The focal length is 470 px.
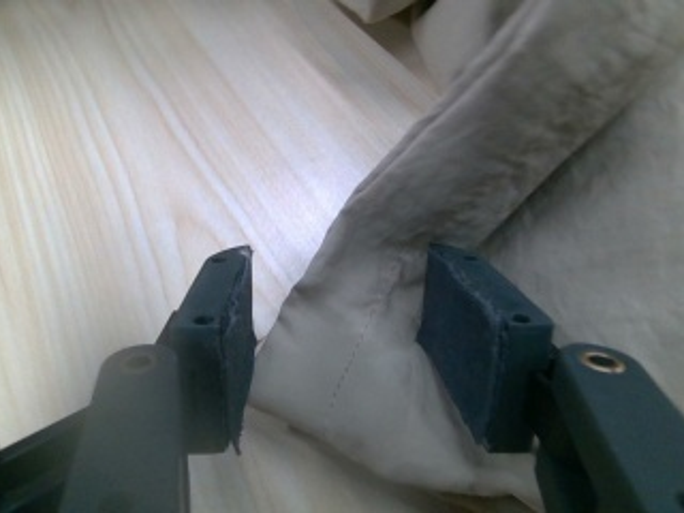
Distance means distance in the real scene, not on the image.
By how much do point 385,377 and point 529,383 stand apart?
0.025 m

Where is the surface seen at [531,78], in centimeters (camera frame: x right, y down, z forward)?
(3.7, -3.5, 9.4)

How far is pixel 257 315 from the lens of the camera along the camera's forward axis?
12.0 cm

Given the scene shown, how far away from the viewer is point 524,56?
0.093 metres

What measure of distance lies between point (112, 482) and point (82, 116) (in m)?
0.159

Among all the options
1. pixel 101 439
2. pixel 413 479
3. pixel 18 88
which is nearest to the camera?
pixel 101 439

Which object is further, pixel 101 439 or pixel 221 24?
pixel 221 24

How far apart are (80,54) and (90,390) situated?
0.147m

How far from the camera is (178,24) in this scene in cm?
18.8

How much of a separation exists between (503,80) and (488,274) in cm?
3.9

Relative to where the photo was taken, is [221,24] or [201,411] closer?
[201,411]

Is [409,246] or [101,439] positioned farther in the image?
[409,246]

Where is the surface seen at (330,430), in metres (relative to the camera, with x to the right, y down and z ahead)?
(-0.002, 0.032, 0.085)

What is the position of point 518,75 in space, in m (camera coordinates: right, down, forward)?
(0.034, -0.035, 0.094)

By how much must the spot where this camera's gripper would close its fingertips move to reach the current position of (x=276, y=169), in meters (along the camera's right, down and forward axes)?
(-0.019, -0.036, 0.031)

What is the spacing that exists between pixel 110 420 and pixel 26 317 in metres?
0.093

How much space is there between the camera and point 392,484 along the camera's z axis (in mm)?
84

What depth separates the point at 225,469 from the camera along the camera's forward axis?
101mm

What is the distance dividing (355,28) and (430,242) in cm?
11.1

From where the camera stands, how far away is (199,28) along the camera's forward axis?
186 mm

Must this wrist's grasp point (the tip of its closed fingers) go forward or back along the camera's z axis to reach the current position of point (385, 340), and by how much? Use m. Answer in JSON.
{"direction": "back", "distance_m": 0.019}

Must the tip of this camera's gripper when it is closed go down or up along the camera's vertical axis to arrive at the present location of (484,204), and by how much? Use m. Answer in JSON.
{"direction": "up", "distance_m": 0.020}

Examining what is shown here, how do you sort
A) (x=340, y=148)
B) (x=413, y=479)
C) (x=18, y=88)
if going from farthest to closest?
(x=18, y=88), (x=340, y=148), (x=413, y=479)

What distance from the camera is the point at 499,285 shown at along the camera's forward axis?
0.276ft

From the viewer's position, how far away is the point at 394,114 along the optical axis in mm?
152

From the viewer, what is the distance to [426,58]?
0.161 m

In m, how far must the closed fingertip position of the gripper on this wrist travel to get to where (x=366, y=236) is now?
0.021
